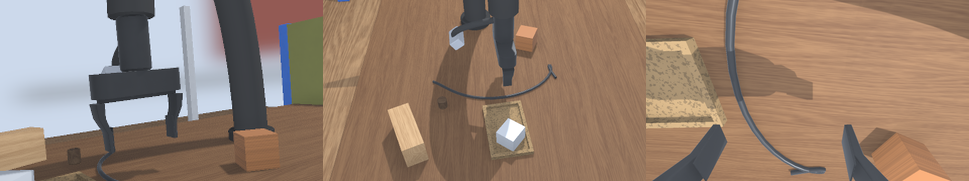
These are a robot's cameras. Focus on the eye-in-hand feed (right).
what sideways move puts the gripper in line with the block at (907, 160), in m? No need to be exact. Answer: right 0.13 m
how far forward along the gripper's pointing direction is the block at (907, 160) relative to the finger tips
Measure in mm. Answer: 12 mm
